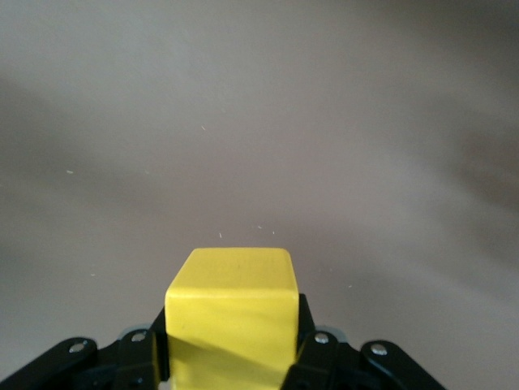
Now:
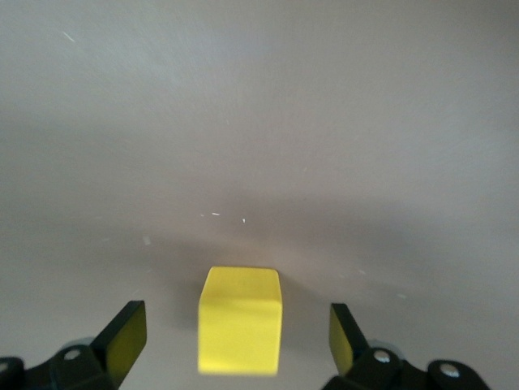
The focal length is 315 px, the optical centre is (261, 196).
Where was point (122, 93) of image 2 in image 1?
[225, 159]
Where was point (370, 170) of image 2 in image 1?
[343, 216]
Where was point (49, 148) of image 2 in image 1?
[181, 179]
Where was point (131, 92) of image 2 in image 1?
[230, 159]
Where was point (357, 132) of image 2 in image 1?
[339, 196]
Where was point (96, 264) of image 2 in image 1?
[192, 243]
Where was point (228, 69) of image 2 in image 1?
[280, 156]
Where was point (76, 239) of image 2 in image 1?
[184, 228]
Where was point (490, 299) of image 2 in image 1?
[397, 293]
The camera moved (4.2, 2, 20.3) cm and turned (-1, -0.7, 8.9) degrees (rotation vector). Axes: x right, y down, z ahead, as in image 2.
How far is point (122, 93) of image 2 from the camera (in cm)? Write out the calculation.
In image 1: (225, 159)
Lens distortion: small
Corrected for the turn = (225, 159) rotated by (1, 0.7, -8.9) degrees = (223, 159)
Parallax in x = 223 − 122 = 101 px
Pixels from centre = 223 − 261 = -38 px
Depth = (focal length × move right − pixels from centre × move ahead) / parallax = (315 × 4.2 − (-38) × 20.3) / 101 = (1323 − (-771.4)) / 101 = 2094.4 / 101 = 20.7 cm
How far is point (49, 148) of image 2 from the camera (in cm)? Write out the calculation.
In image 1: (181, 179)
Lens distortion: small
Corrected for the turn = (181, 179) rotated by (1, 0.7, -8.9) degrees = (183, 186)
Parallax in x = 183 − 49 = 134 px
Pixels from centre = 183 − 261 = -78 px
Depth = (focal length × move right − pixels from centre × move ahead) / parallax = (315 × 4.2 − (-78) × 20.3) / 134 = (1323 − (-1583.4)) / 134 = 2906.4 / 134 = 21.7 cm
